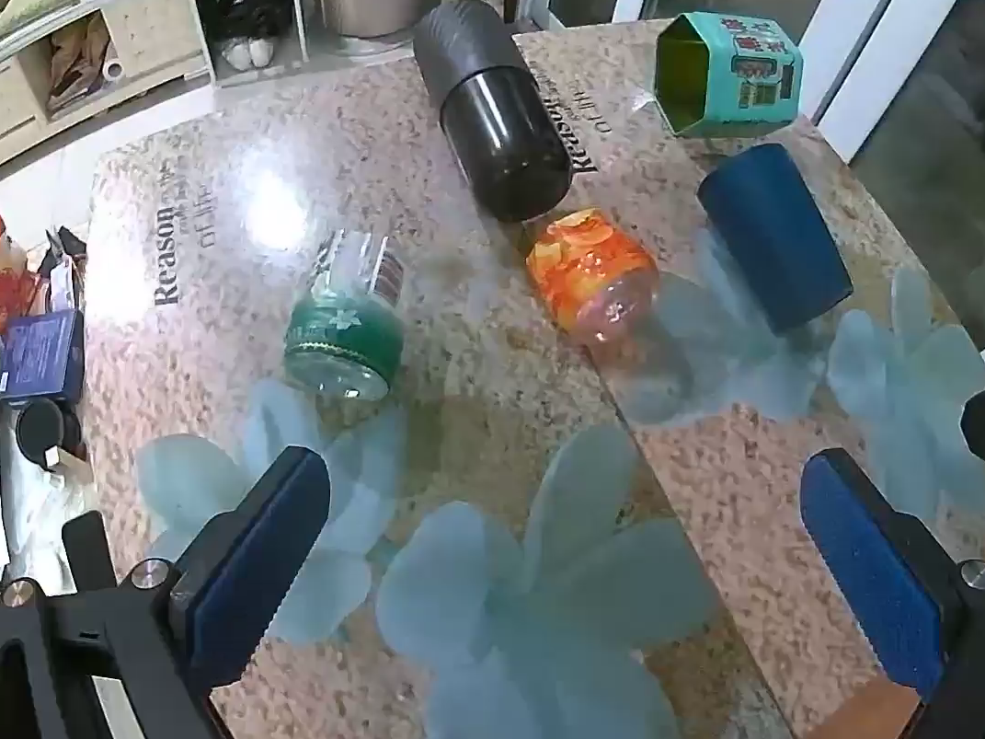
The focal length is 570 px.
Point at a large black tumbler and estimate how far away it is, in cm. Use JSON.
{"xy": [496, 121], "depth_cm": 34.3}
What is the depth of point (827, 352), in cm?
37.7
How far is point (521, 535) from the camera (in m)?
0.282
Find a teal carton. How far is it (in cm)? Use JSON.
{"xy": [726, 76], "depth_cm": 39.1}
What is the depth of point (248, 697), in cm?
20.3
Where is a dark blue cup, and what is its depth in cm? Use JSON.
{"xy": [757, 201], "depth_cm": 35.9}
